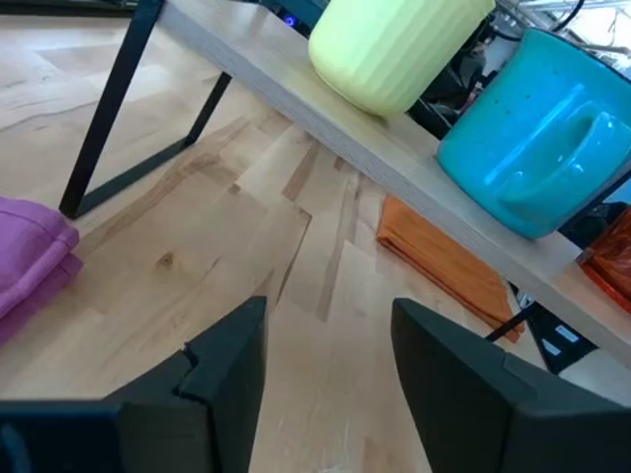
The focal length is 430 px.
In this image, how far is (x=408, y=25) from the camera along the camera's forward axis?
301mm

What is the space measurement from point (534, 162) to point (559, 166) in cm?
1.5

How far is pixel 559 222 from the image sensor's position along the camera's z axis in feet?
1.063

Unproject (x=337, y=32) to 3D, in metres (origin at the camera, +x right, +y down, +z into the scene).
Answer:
(0.016, -0.154, 0.322)

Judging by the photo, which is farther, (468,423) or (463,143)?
(463,143)

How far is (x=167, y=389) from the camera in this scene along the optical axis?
0.195 feet

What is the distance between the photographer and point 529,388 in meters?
0.063

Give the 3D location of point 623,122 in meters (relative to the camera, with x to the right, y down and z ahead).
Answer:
(0.187, -0.069, 0.267)

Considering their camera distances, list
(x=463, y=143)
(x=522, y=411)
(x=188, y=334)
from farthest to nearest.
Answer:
1. (x=463, y=143)
2. (x=188, y=334)
3. (x=522, y=411)

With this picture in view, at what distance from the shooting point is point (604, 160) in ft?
0.884

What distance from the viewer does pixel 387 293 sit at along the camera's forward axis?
415 millimetres

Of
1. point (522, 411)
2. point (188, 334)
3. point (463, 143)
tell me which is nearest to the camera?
point (522, 411)

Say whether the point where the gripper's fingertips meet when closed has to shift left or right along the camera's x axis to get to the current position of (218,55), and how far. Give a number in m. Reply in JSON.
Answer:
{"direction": "left", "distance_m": 0.063}

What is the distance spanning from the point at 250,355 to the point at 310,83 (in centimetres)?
27.1

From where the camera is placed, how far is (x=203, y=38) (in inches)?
9.88

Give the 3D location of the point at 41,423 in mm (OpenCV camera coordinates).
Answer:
(-22, 15, 33)

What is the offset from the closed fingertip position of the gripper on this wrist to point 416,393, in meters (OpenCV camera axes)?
(0.017, 0.013, -0.019)

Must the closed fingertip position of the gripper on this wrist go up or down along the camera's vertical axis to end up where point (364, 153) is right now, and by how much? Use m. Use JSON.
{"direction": "up", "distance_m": 0.073}

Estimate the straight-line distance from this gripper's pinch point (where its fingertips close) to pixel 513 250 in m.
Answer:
0.236

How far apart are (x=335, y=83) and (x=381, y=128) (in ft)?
0.165

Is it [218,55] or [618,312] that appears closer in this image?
[218,55]

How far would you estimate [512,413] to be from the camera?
0.059m

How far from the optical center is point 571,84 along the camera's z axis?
27.7 cm

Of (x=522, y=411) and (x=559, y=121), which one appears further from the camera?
(x=559, y=121)

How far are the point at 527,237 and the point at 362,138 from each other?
0.169m

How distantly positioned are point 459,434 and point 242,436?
0.125 ft
